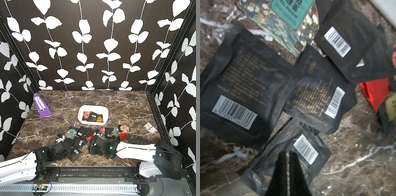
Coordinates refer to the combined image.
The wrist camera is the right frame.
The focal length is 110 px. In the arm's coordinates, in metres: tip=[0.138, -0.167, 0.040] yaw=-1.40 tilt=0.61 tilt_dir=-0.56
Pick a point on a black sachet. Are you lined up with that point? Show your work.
Black sachet: at (306, 149)
Where the gripper would land if lowered vertically: (279, 143)
Error right in the picture ≈ 0.034 m
Error up in the picture ≈ -0.013 m
Picture right, in the arm's axes = (cos(yaw), sin(yaw)) = (cos(-1.40), sin(-1.40)) = (0.170, -0.985)
Picture up, in the arm's axes = (-sin(yaw), cos(yaw)) = (0.985, 0.170)
Move = error right × picture right + error up × picture up = 0.034 × (0.170, -0.985) + (-0.013) × (0.985, 0.170) = (-0.007, -0.036) m
Target = tip + move = (0.138, -0.167) + (-0.007, -0.036) = (0.131, -0.203) m
Length of the move = √((-0.007)² + (-0.036)²) = 0.037 m
Lined up (within 0.02 m)? 0.037 ≥ 0.02, so no
